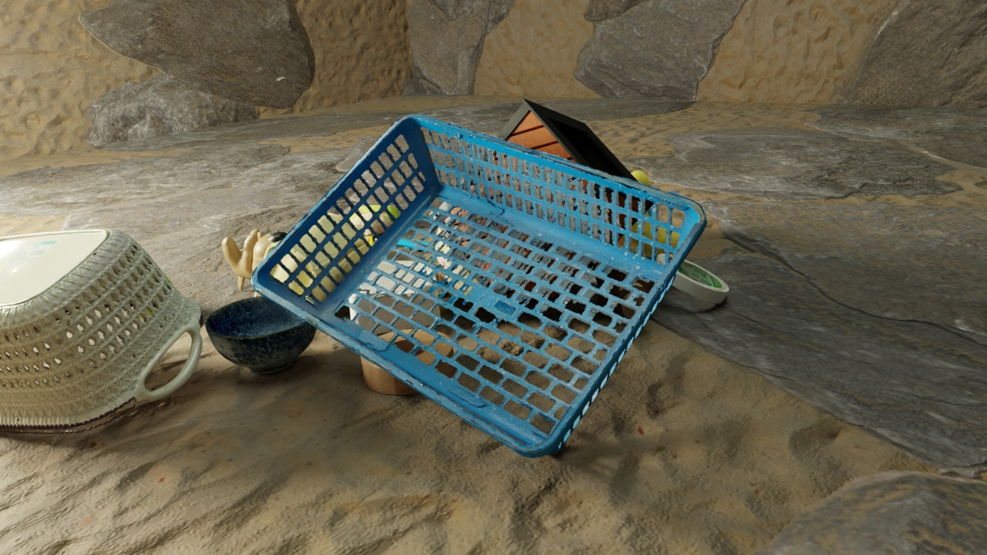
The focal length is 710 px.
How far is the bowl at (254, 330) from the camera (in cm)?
75.2
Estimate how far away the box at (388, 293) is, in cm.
84.6
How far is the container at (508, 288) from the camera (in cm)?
66.0
